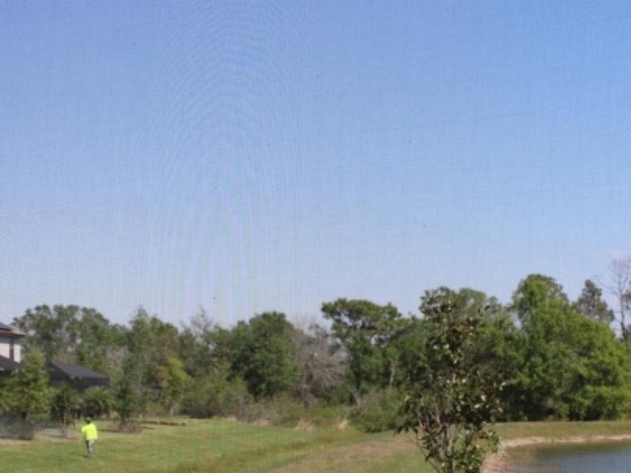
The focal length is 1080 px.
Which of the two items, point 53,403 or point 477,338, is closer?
point 477,338

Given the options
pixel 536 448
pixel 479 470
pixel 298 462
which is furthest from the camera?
pixel 536 448

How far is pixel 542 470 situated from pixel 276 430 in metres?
21.8

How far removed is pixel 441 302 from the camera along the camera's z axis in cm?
1235

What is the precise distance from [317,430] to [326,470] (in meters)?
28.6

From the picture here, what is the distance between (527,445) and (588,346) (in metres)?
23.3

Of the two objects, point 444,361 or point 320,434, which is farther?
point 320,434

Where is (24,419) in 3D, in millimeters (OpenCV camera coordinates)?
(-10855, 6864, 40855)

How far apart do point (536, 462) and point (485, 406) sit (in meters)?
33.2

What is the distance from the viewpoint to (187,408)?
6295 centimetres

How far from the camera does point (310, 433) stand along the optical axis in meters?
58.7

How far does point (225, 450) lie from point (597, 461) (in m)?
15.0

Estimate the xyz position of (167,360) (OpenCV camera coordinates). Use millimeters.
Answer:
(-8652, 7293, 63700)

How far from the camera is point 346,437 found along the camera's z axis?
54817 mm

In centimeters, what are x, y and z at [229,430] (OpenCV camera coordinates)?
(-433, 984, 5456)

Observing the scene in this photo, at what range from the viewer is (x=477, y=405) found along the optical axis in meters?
12.0

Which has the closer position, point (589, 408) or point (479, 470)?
point (479, 470)

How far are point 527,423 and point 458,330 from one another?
58.0 m

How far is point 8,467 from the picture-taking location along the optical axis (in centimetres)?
3125

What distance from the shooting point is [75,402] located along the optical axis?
150 ft

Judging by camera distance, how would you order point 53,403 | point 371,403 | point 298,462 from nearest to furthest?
1. point 298,462
2. point 53,403
3. point 371,403

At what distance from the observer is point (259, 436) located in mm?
51896

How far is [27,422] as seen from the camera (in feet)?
131
